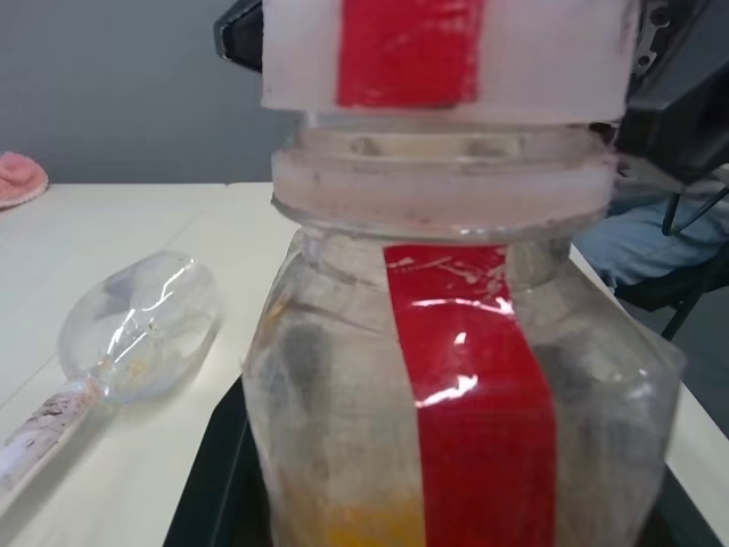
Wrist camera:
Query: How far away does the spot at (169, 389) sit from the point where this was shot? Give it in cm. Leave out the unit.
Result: 28.4
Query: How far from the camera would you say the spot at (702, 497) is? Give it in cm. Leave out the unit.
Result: 21.0
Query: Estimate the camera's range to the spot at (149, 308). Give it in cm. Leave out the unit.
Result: 26.9
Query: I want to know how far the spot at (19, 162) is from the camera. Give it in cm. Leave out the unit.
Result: 68.1
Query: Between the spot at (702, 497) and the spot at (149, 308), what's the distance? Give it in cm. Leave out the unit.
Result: 30.4
